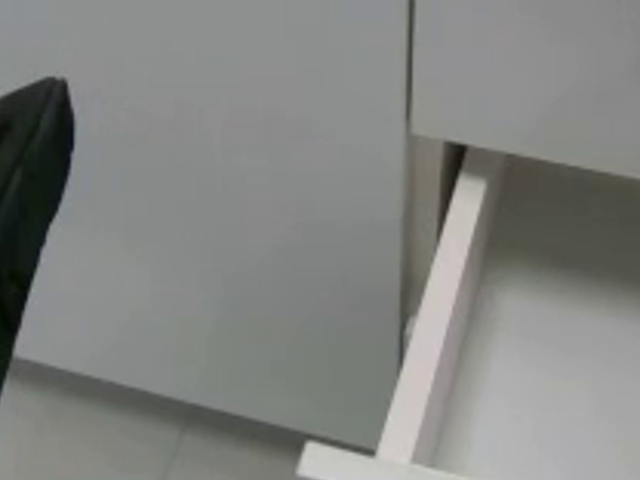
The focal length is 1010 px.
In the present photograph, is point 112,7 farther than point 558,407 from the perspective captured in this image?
No

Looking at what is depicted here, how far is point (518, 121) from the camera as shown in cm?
55.9

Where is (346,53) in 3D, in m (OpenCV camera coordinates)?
(0.015, -0.104, 0.558)

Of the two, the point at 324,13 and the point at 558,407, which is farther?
the point at 558,407

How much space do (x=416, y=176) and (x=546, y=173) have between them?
0.624 ft

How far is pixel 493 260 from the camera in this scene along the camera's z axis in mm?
738

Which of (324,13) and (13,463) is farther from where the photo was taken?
(13,463)

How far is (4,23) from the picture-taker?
24.74 inches

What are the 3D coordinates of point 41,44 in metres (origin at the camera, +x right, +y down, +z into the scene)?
(-0.172, -0.122, 0.633)

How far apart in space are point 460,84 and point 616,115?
0.285ft

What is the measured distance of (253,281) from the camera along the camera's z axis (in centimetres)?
76.2

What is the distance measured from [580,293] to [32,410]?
609mm

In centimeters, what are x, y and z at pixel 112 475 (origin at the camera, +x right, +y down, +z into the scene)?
(-20.2, 23.0, 102.7)

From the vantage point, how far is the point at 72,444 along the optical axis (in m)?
1.048

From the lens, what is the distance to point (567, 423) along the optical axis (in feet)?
2.180

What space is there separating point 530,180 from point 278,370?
0.263 m

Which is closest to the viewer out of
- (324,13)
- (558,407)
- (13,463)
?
(324,13)

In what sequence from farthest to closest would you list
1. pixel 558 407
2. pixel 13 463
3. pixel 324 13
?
pixel 13 463 → pixel 558 407 → pixel 324 13

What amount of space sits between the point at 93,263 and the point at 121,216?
0.079 metres

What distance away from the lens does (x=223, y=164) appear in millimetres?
669

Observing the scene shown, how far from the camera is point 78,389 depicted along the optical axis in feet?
3.537

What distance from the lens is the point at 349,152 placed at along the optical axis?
62.0 cm

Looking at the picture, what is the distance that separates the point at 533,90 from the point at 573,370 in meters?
0.233
